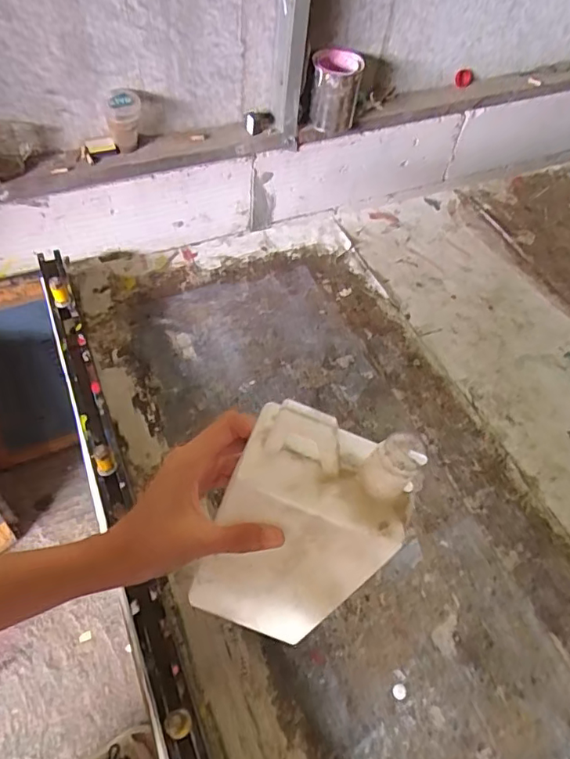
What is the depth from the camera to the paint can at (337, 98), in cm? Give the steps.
Opposite edges: (336, 48), (331, 137)
Actual size across the line of sight ≈ 19.6 cm
Size in the image = √((336 − 331)² + (137 − 48)²) = 89 px
Focal length ≈ 520 px
Depth = focal length × actual size / size in the image = 520 × 19.6 / 89 = 114.5 cm
